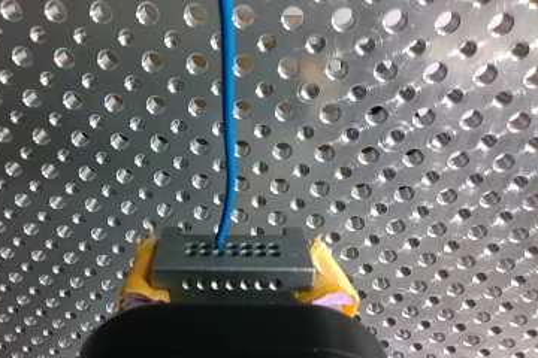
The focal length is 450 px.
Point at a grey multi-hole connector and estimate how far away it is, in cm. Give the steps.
Location: (256, 272)
Opposite edges: (153, 265), (313, 265)
Size in the image = 313 - 153 = 160 px
Real size ~ 4.0 cm
Depth = focal length * real size / size in the image = 450 * 4.0 / 160 = 11.2 cm
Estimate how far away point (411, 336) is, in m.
0.274
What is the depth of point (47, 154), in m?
0.232
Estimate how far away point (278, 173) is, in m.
0.223
